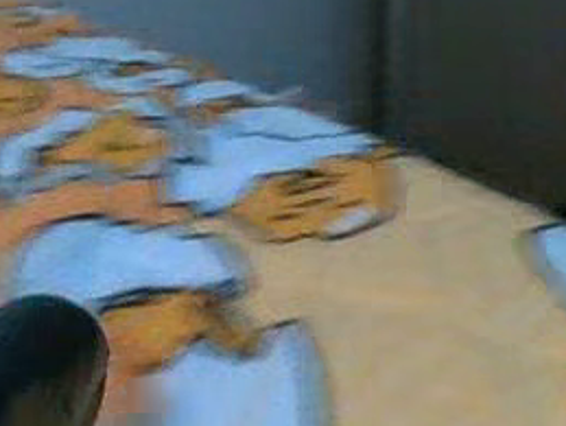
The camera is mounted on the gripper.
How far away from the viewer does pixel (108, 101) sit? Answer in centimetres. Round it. 72 centimetres.
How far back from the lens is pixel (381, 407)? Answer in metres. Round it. 0.35 metres.
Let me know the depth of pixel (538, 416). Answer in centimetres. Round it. 34 centimetres.
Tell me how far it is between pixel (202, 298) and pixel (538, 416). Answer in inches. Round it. 6 inches.
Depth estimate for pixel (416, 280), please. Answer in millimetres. 435 millimetres.
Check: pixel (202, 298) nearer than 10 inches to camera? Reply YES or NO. NO.
